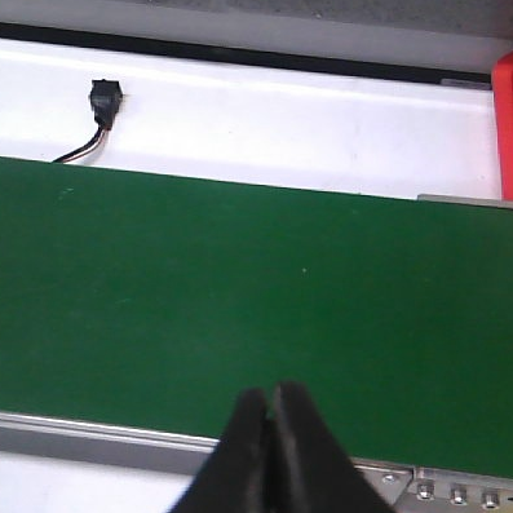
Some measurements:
Question: does the tool need to go right to center on the glossy green conveyor belt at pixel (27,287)
True or false?
Answer: false

Question: Along the approach direction, how far must the gripper still advance to reach the glossy green conveyor belt? A rough figure will do.
Answer: about 20 centimetres

